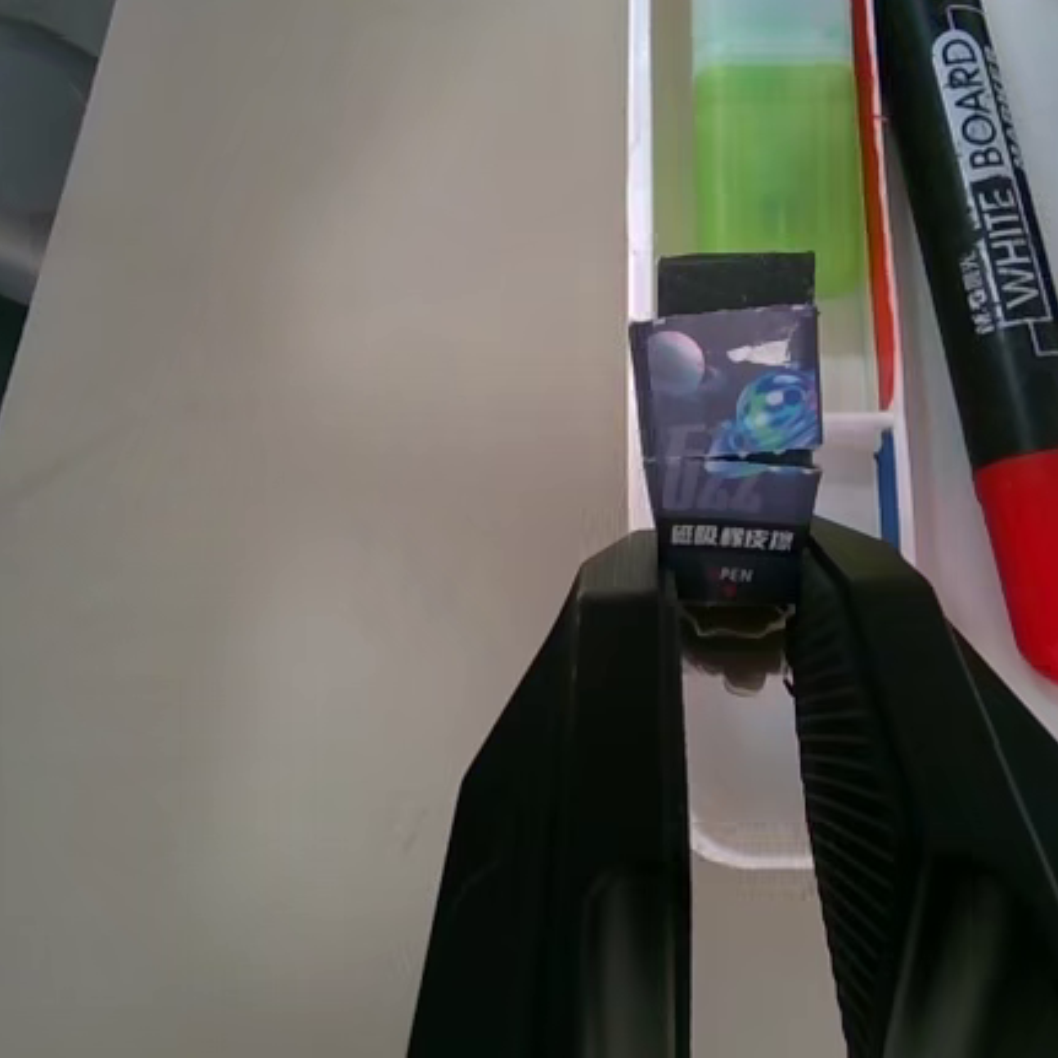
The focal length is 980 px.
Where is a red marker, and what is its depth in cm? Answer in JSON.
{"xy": [1042, 470], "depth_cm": 14.0}
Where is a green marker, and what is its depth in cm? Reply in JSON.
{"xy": [781, 185], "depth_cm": 14.8}
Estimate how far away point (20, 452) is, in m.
0.161
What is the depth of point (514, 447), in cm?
15.9
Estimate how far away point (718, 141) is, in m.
0.151
